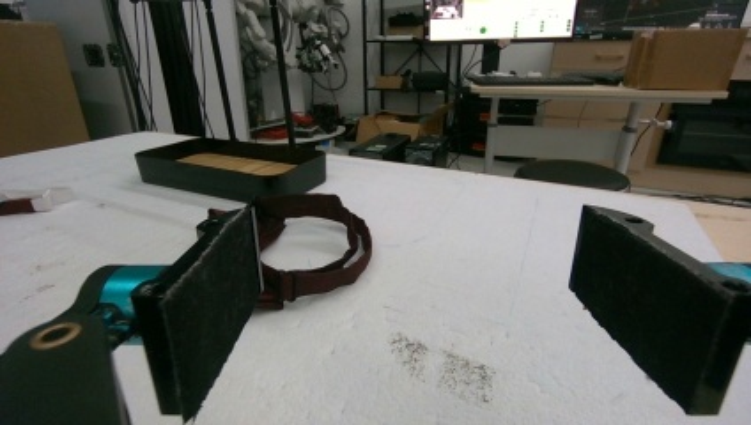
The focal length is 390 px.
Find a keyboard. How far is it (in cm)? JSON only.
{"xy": [484, 80], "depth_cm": 147.8}
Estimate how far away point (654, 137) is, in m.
2.277
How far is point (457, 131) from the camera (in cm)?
291.8
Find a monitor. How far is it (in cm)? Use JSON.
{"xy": [464, 22], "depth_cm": 160.5}
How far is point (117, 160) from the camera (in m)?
0.510
